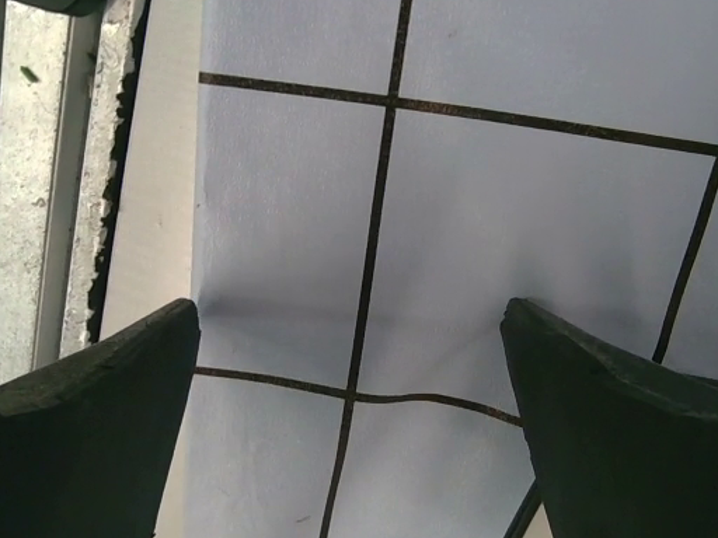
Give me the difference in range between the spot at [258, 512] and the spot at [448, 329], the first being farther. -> 1.2in
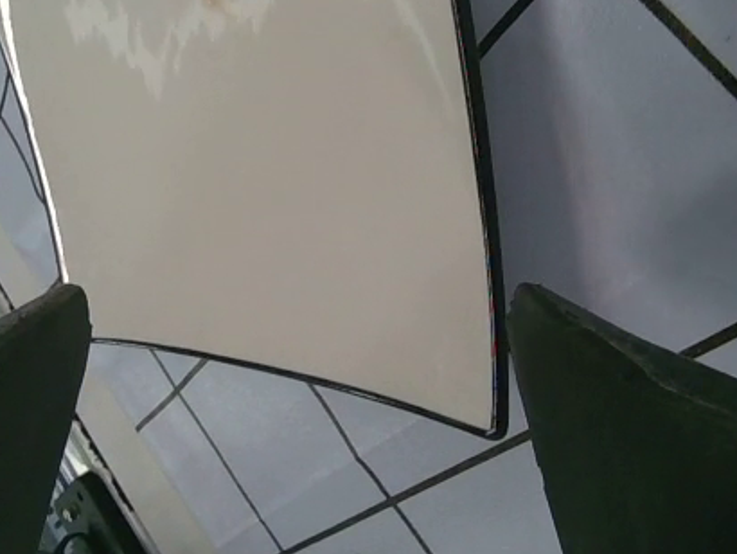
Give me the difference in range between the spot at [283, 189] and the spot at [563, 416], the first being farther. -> 3.8in
